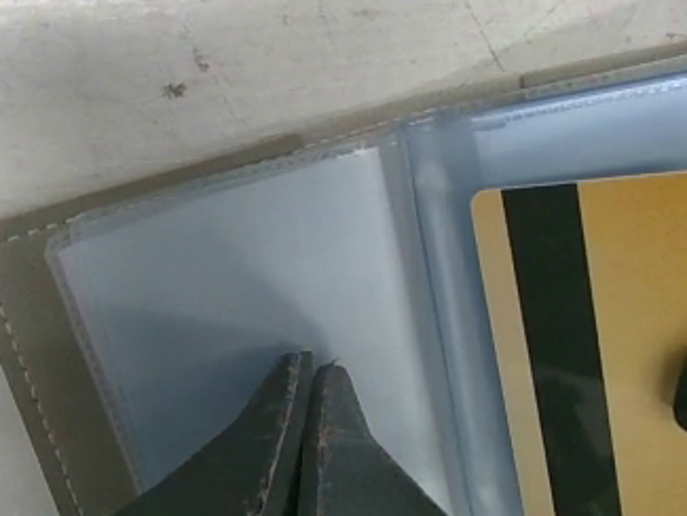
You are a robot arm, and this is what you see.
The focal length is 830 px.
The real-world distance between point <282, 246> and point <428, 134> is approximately 3.4 centimetres.
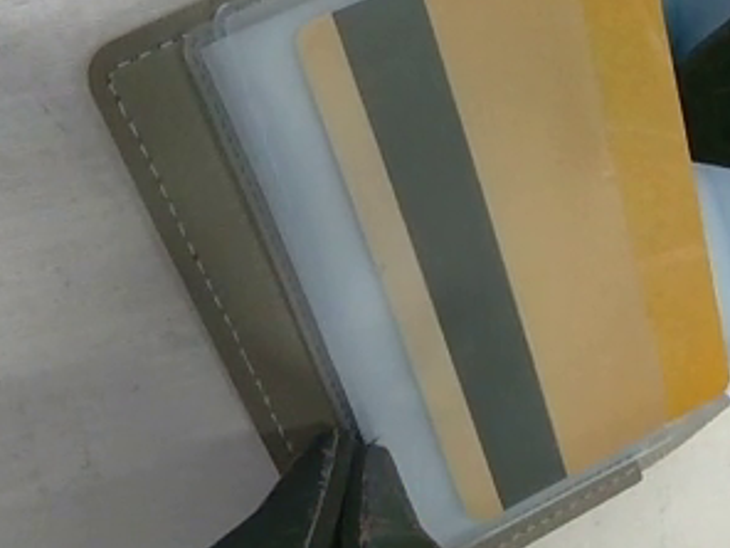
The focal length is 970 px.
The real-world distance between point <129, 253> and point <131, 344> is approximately 1.3 centimetres.
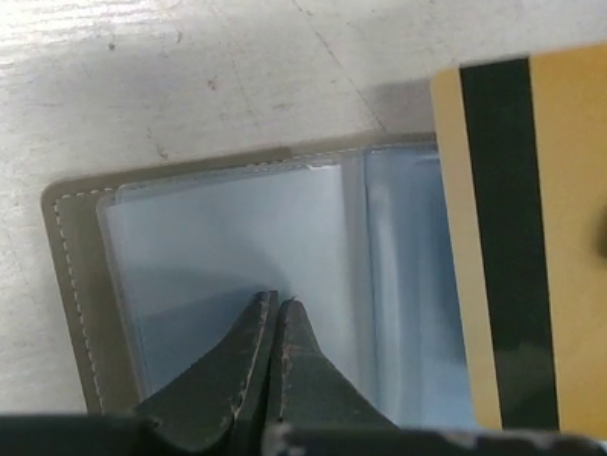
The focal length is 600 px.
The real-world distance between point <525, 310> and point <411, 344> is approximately 4.7 centimetres.
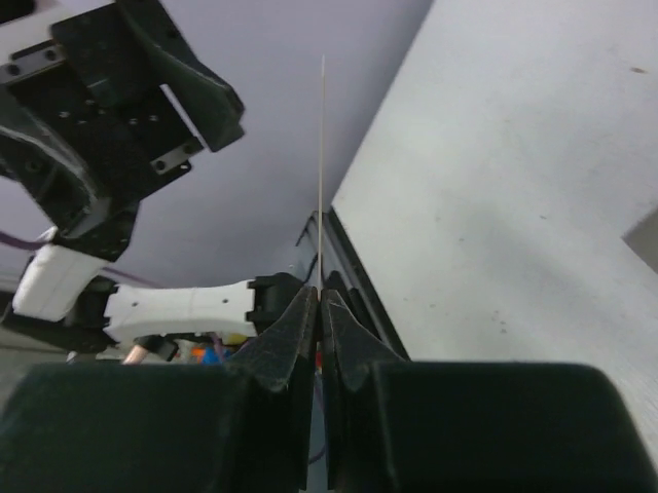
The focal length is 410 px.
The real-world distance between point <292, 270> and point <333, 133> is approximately 30.6 centimetres.
